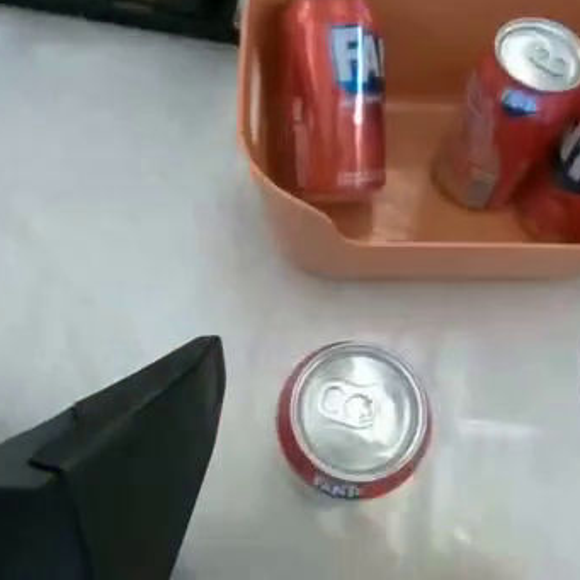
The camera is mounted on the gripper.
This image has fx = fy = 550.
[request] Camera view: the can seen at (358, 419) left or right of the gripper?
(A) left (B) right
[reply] A
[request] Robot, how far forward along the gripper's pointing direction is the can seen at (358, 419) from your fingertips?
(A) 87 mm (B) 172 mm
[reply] A
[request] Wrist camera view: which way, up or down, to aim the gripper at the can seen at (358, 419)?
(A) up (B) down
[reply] B
